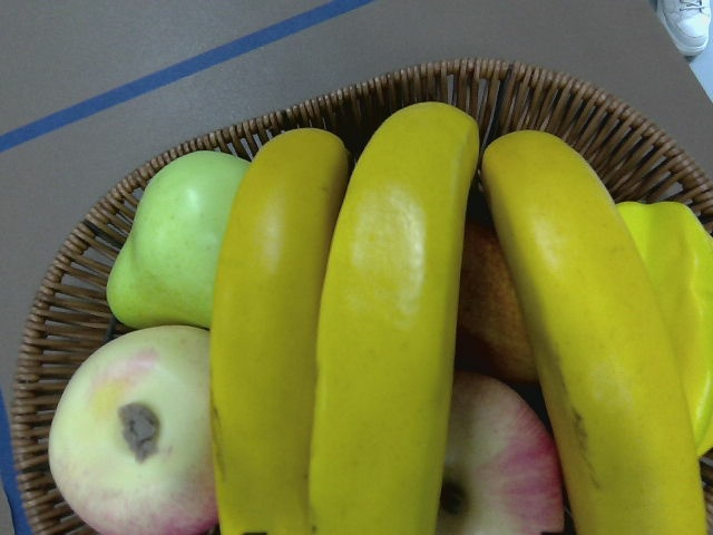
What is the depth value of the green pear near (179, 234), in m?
About 0.194 m.
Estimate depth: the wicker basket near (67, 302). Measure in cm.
23.3 cm from the camera.
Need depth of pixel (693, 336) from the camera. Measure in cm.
Its depth is about 15.4 cm.
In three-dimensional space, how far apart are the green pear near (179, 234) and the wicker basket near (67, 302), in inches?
I'd say 3.2 in.
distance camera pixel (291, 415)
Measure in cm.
Somewhere near 14.2 cm.
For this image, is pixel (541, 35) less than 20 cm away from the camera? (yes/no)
No.
